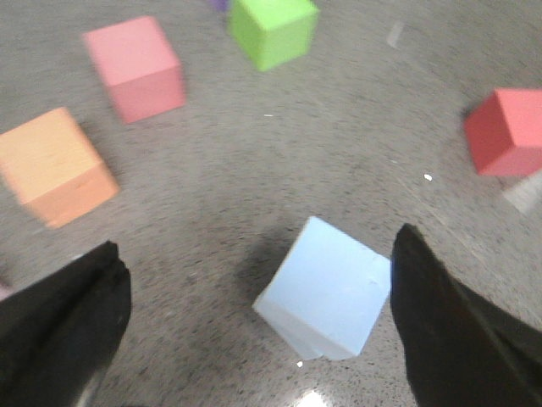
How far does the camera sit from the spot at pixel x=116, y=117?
Roughly 39.6 centimeters.
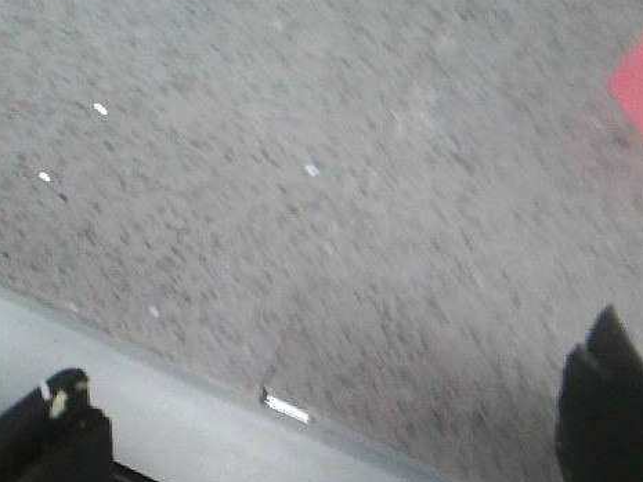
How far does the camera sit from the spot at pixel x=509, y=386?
Roughly 23.6 centimeters.
